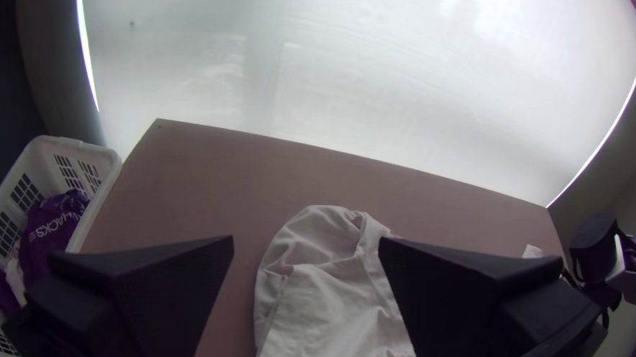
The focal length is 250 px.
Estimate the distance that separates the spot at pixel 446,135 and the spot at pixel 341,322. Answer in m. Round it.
0.53 m.
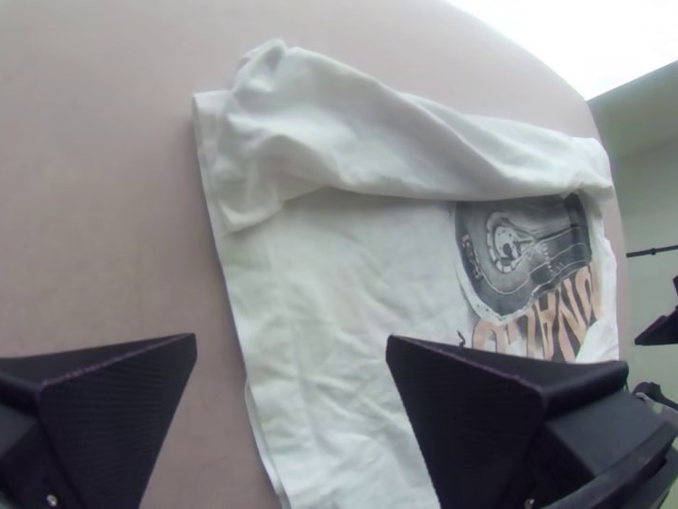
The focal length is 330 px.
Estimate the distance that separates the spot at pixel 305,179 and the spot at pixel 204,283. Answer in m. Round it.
0.09 m.
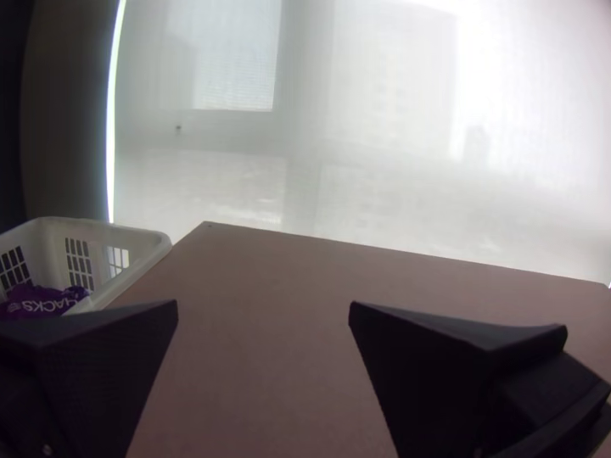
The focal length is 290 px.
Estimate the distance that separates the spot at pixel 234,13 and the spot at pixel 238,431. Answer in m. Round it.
0.78 m.
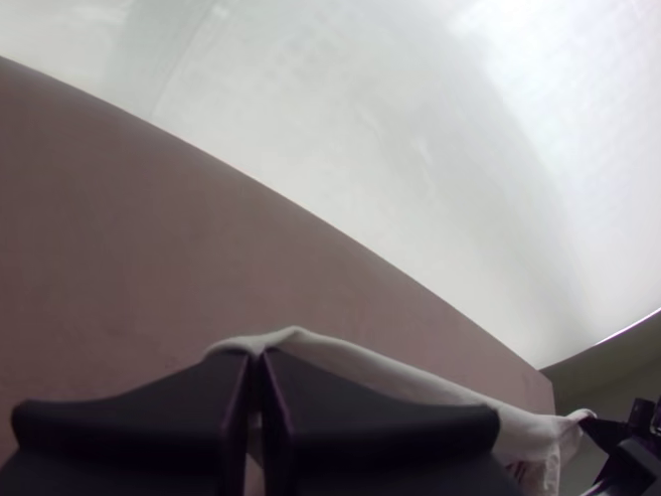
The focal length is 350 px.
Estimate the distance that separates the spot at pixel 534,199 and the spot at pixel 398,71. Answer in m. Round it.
0.27 m.
